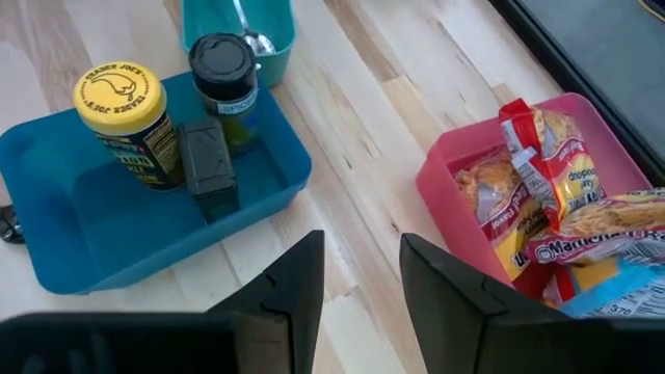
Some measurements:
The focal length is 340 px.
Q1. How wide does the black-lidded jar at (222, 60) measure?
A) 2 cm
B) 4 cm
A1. B) 4 cm

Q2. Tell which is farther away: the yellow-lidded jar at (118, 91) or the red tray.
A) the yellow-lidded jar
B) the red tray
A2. B) the red tray

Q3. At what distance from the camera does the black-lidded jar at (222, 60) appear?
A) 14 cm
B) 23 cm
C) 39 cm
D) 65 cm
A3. B) 23 cm

